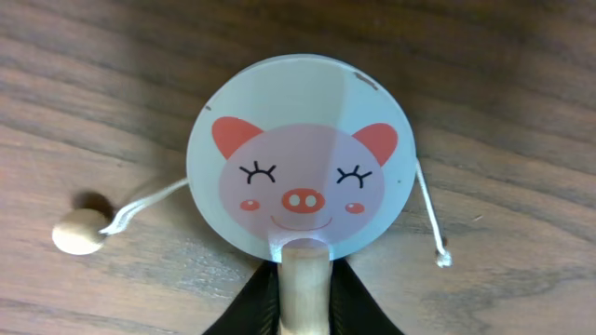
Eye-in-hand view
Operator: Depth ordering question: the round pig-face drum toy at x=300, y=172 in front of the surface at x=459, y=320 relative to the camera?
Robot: Yep
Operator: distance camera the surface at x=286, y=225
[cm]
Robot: 7.2 centimeters
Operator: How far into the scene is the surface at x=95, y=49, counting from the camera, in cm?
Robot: 6.4 centimeters
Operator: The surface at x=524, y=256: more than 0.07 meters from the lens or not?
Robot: Yep
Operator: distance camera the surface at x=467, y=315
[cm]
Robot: 10.8 centimeters
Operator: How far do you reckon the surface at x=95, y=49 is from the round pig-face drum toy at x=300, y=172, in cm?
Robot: 5.1 centimeters
